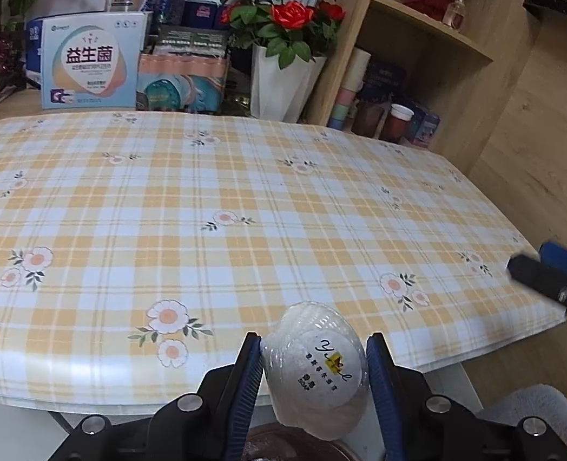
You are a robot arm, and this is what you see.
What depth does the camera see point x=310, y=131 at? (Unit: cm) 73.2
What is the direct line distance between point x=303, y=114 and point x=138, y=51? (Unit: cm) 45.4
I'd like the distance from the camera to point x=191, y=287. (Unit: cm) 32.5
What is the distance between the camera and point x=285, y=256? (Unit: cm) 39.2
